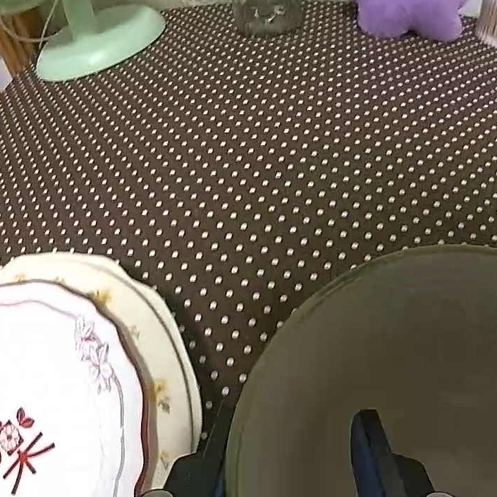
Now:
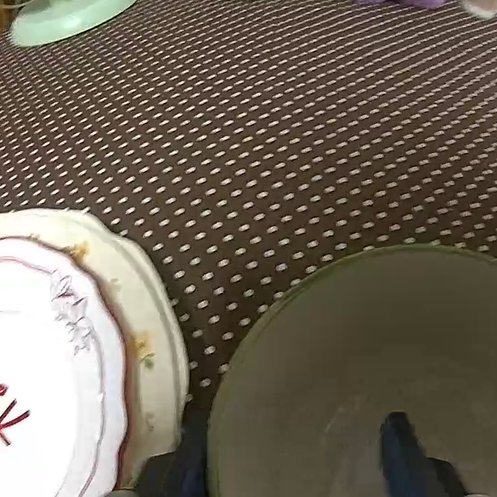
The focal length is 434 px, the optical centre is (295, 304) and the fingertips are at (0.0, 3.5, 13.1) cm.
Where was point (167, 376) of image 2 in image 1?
[182, 416]
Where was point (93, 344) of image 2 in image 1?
[114, 385]
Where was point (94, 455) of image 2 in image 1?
[114, 487]
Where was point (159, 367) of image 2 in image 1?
[175, 408]
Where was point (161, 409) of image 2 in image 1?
[176, 447]
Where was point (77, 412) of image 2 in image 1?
[99, 446]
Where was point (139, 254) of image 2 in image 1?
[159, 300]
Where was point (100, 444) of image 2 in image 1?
[119, 478]
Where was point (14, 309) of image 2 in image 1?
[40, 348]
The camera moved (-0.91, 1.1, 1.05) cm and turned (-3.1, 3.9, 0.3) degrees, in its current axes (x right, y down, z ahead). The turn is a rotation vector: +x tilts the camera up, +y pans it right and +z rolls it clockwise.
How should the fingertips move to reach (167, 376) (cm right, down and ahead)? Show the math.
Match in image 1: (182, 416)
Lens distortion: too large to triangulate
Depth by eye ≈ 16.8 cm
Right of the camera ≈ -5.2 cm
Down from the camera ≈ 2.9 cm
Offset = (right, down, depth) - fingertips = (-5.2, 2.9, 16.8) - (0.0, 3.5, 13.1) = (-5.2, -0.6, 3.7) cm
Is that point where the fingertips would close? no
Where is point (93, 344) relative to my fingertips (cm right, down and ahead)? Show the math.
Match in image 1: (114, 385)
Lens distortion: too large to triangulate
Depth by eye ≈ 16.5 cm
Right of the camera ≈ -8.4 cm
Down from the camera ≈ 1.6 cm
Offset = (right, down, depth) - fingertips = (-8.4, 1.6, 16.5) - (0.0, 3.5, 13.1) = (-8.4, -1.9, 3.4) cm
Is that point where the fingertips would close? no
